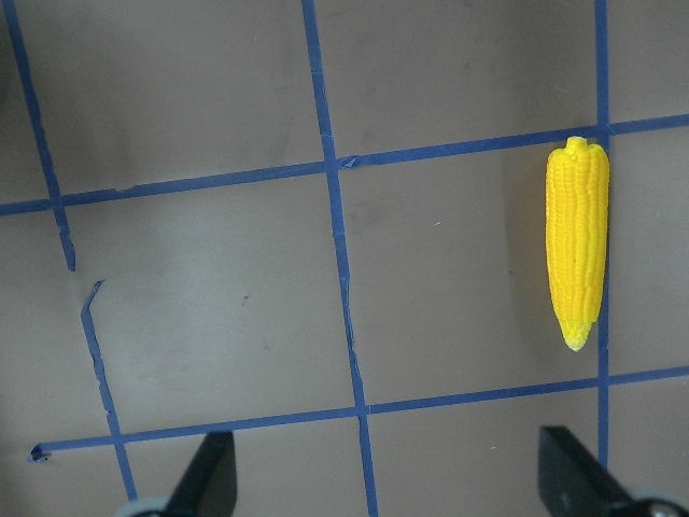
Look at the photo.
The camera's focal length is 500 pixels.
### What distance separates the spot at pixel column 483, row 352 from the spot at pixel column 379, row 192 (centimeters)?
Going straight from the spot at pixel column 483, row 352 to the spot at pixel column 379, row 192 covers 18.4 cm.

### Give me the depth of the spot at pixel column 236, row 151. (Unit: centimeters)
The distance from the camera to the spot at pixel column 236, row 151 is 43.1 cm.

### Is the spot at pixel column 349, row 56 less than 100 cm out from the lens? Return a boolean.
True

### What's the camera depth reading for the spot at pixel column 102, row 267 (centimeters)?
The camera sees the spot at pixel column 102, row 267 at a depth of 45.5 cm.

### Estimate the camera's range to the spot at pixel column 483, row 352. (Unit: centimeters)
The distance from the camera to the spot at pixel column 483, row 352 is 47.8 cm.

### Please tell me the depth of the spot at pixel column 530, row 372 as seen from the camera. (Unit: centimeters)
The depth of the spot at pixel column 530, row 372 is 48.3 cm.

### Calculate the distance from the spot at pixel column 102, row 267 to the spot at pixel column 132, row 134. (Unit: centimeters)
The segment joining the spot at pixel column 102, row 267 and the spot at pixel column 132, row 134 has a length of 12.4 cm.

